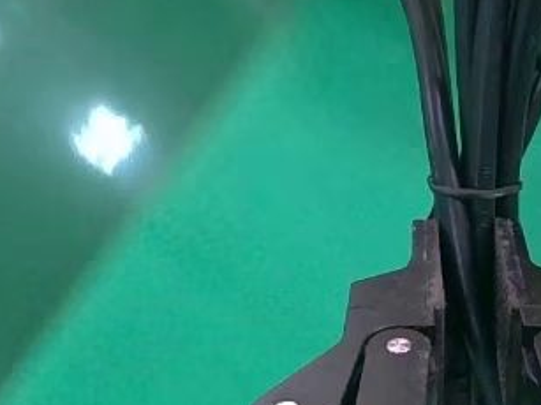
How far from the camera would you say the spot at (406,286) is? Roughly is fine.
approximately 13 centimeters
Tell me if the spot at (224,384) is farther away than the spot at (50,354). (Y/N)
N
What's the camera depth reading for the spot at (177,381)? Roughly is fine.
approximately 42 centimeters
Estimate, in the real 3D scene, the distance from the spot at (50,354) to the spot at (177,381). Roughly is fine.
approximately 9 centimeters
How far back from the lens is the spot at (140,388)? Roughly is fine.
approximately 43 centimeters
What's the spatial distance between the spot at (224,384) and the spot at (362,76)? Roughly is fine.
approximately 19 centimeters
